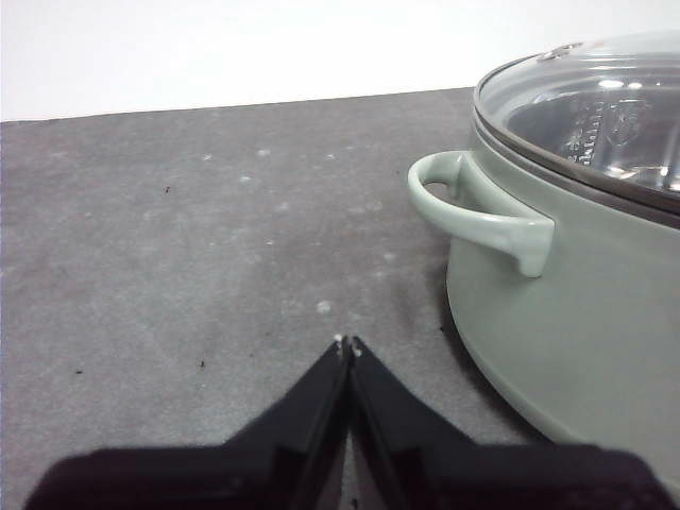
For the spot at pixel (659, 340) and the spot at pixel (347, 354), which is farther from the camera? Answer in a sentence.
Depth comparison of the spot at pixel (659, 340) and the spot at pixel (347, 354): the farther is the spot at pixel (659, 340).
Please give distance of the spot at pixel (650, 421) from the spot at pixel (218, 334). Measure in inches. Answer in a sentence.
The real-world distance between the spot at pixel (650, 421) and the spot at pixel (218, 334) is approximately 9.3 inches.
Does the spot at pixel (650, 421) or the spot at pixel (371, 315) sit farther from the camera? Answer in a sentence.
When the spot at pixel (650, 421) and the spot at pixel (371, 315) are compared by camera distance, the farther is the spot at pixel (371, 315).
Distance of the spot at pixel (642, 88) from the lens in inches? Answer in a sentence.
The scene depth at the spot at pixel (642, 88) is 12.0 inches.
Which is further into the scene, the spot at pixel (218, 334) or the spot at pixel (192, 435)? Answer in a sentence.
Between the spot at pixel (218, 334) and the spot at pixel (192, 435), the more distant from the lens is the spot at pixel (218, 334).
